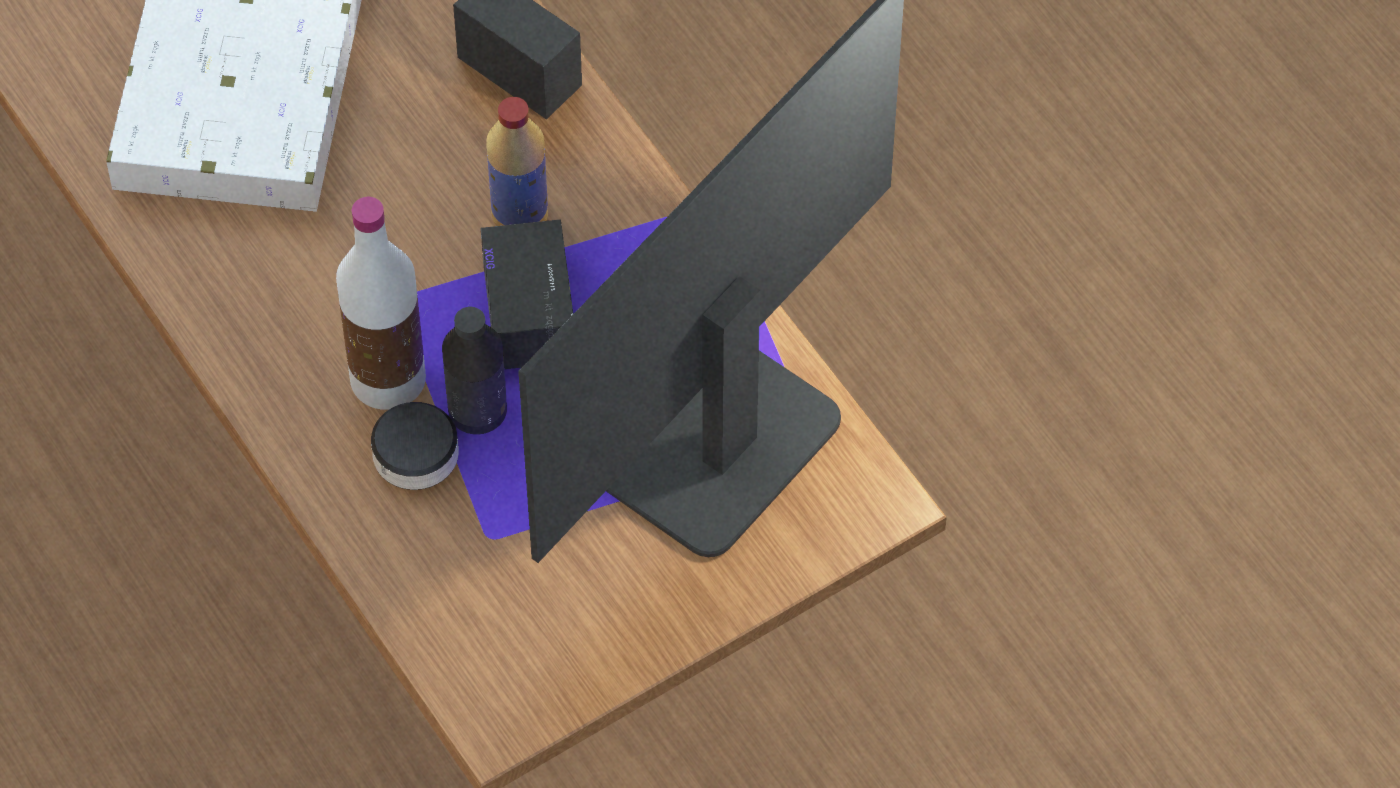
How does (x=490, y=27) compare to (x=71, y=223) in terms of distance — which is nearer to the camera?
(x=490, y=27)

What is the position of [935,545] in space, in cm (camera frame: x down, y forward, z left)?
(17.7, 489.7, -27.5)

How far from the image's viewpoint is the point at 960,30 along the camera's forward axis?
528.3 centimetres

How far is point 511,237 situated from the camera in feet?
13.76

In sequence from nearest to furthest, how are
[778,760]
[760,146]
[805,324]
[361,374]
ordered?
1. [760,146]
2. [361,374]
3. [778,760]
4. [805,324]

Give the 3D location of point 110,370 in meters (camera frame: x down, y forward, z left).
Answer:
(-0.028, 5.022, 0.707)

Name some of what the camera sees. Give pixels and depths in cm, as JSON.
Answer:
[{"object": "box", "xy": [520, 50], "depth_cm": 428.4}]

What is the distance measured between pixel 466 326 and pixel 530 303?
143mm

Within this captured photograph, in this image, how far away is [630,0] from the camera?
5.31 meters

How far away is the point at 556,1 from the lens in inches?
208.93

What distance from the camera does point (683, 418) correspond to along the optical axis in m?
4.15

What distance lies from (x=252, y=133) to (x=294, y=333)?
220mm

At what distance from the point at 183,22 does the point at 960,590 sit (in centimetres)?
116.0

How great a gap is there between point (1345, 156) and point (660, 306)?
1630mm

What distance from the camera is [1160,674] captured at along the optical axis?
15.779 feet

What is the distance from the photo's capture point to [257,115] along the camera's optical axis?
168.96 inches

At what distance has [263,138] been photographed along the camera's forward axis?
14.031 ft

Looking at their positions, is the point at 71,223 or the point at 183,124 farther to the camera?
the point at 71,223
